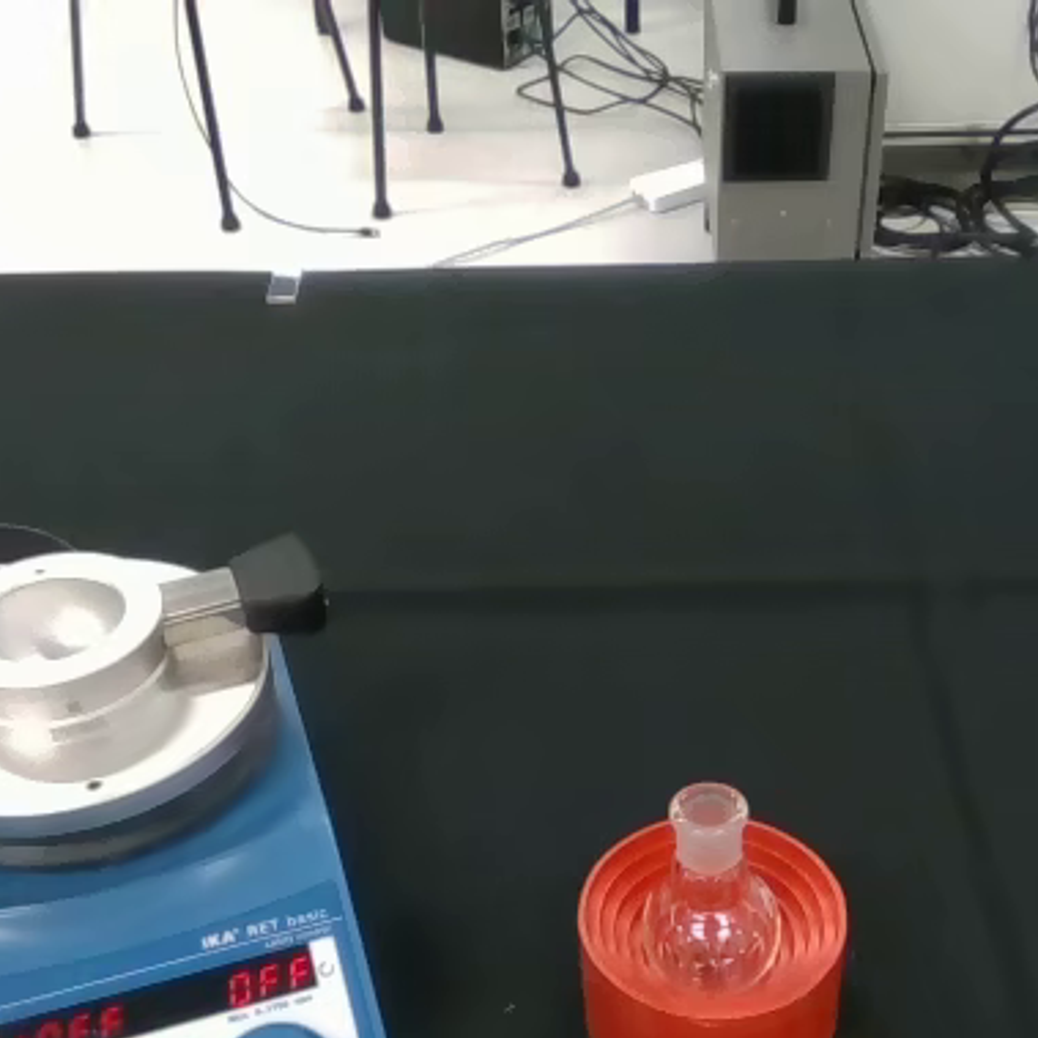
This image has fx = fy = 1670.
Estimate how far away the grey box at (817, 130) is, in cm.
223.3
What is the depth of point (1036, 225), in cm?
264.2
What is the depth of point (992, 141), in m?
2.652
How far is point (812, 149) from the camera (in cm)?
224.8
